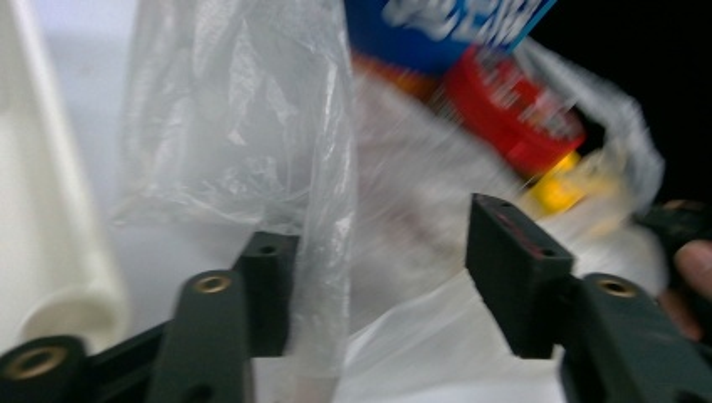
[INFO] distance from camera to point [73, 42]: 21.7 centimeters.
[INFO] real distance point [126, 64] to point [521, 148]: 23.6 centimeters.
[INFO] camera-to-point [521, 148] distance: 13.3 centimeters.
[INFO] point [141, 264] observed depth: 16.2 centimeters.
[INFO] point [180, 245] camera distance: 17.5 centimeters.
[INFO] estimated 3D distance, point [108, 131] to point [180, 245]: 7.8 centimeters.
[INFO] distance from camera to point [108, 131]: 19.2 centimeters.
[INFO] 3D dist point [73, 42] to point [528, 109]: 25.7 centimeters.
